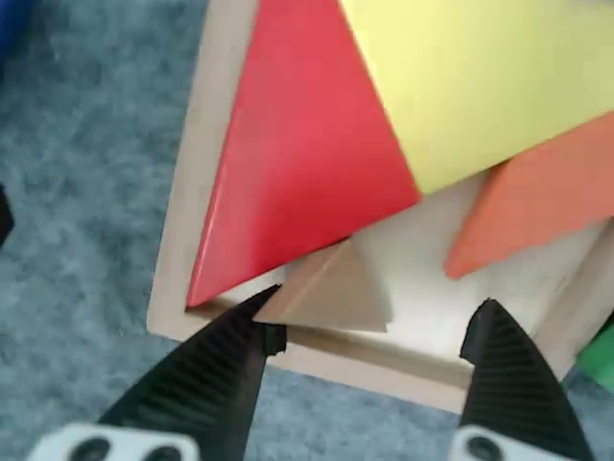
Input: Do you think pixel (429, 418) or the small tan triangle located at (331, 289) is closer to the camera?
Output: small tan triangle located at (331, 289)
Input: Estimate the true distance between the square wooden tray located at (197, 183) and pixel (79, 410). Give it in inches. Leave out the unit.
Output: 3.8
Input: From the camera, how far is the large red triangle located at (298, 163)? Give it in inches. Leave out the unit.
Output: 4.1
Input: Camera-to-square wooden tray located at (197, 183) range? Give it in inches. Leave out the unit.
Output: 4.2
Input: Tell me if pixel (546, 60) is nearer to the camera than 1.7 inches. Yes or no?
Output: no
